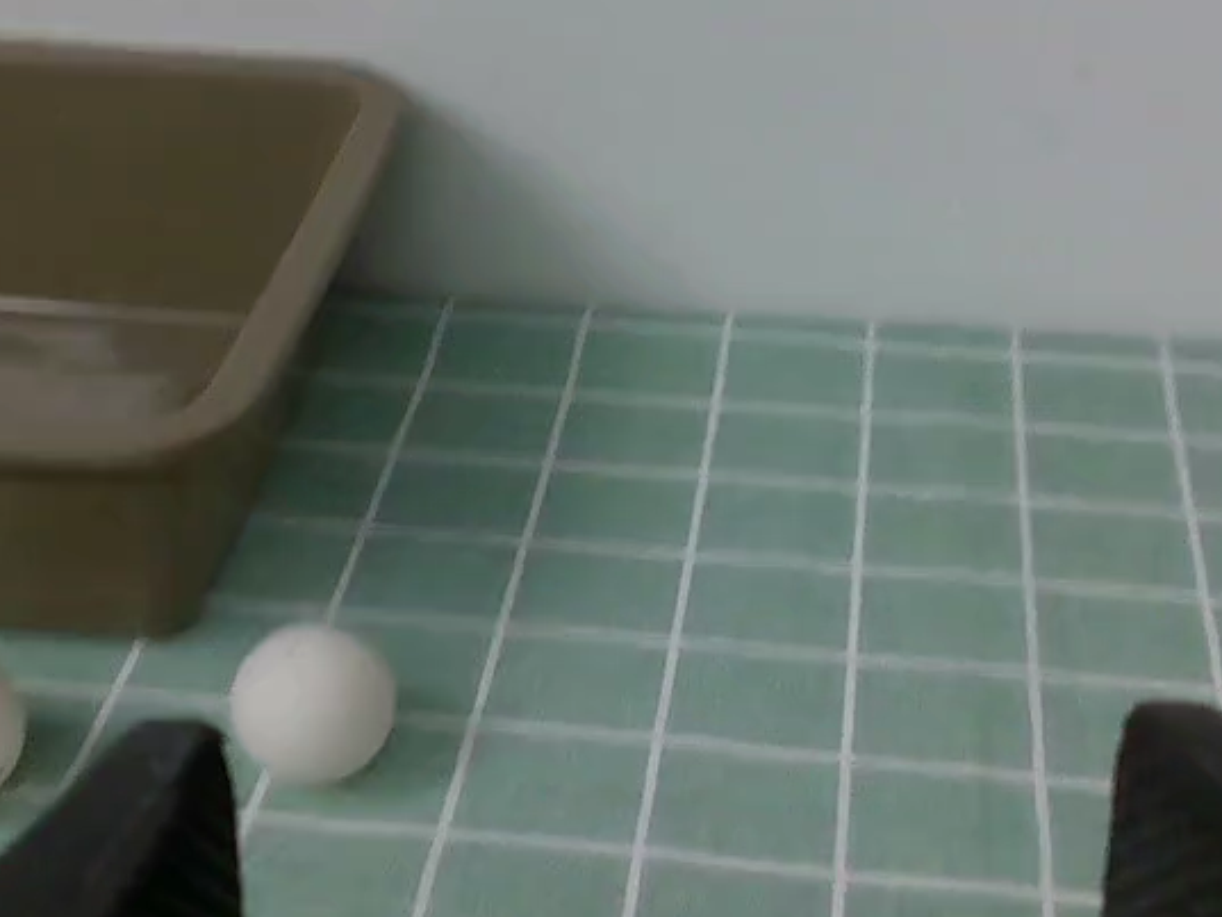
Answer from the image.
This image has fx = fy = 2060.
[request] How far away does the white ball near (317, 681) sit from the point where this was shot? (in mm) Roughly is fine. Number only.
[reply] 498
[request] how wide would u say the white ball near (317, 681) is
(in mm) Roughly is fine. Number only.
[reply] 39
